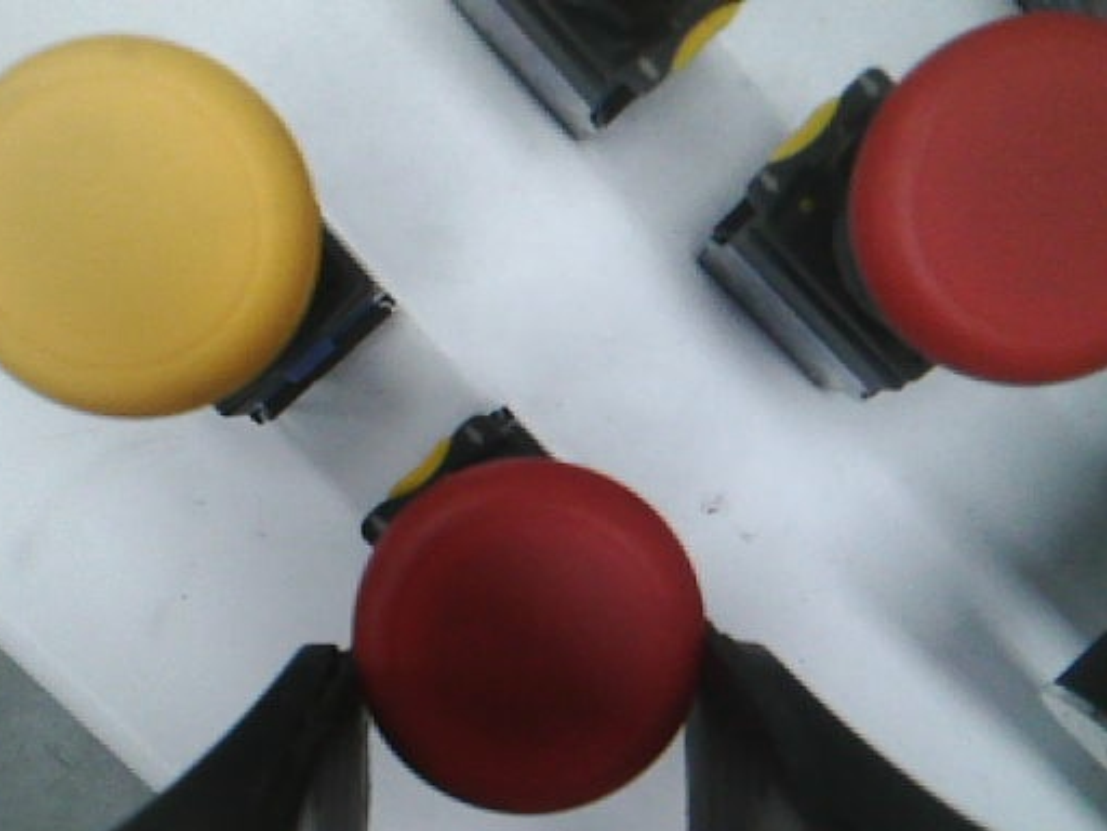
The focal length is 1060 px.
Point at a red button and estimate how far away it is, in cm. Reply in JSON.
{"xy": [528, 626], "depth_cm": 11.4}
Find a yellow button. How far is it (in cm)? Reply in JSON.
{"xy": [128, 228], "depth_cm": 10.6}
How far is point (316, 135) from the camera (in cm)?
17.9
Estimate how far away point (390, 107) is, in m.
0.179
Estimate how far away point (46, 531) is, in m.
0.183
